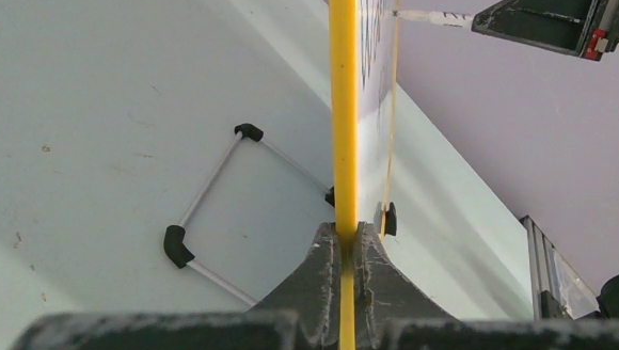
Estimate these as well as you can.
pixel (47, 273) vs pixel (295, 153) nearer	pixel (47, 273)
pixel (460, 333) distance from viewpoint (cm)	3
estimated depth of pixel (373, 62) (cm)	16
depth to pixel (21, 295) (cm)	21
camera distance pixel (527, 247) minus pixel (24, 209) (cm)	49
